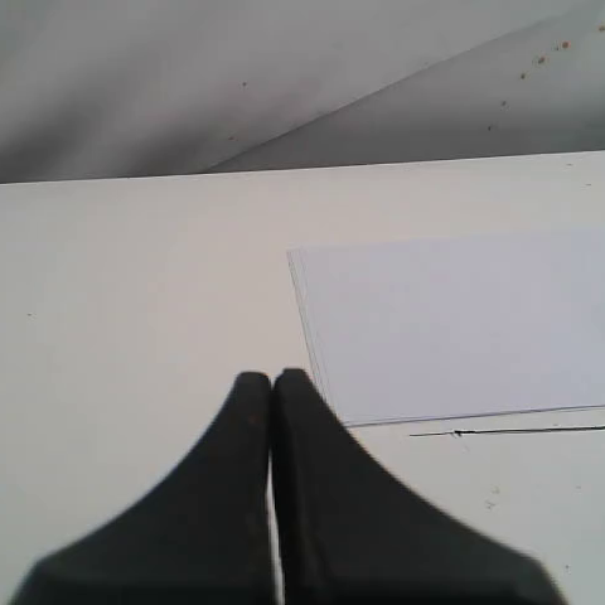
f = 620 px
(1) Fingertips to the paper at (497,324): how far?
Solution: 363 mm
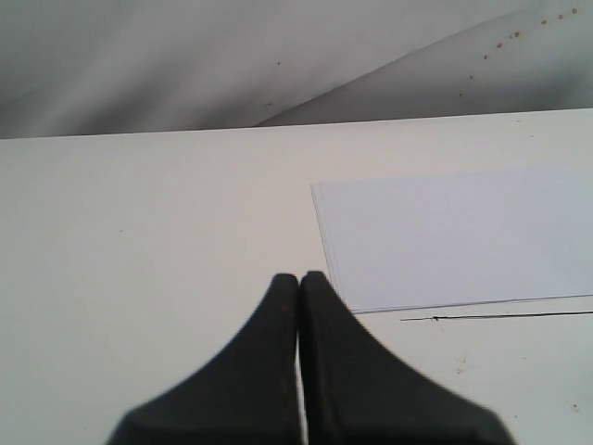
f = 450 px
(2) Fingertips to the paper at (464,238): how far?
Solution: 365 mm
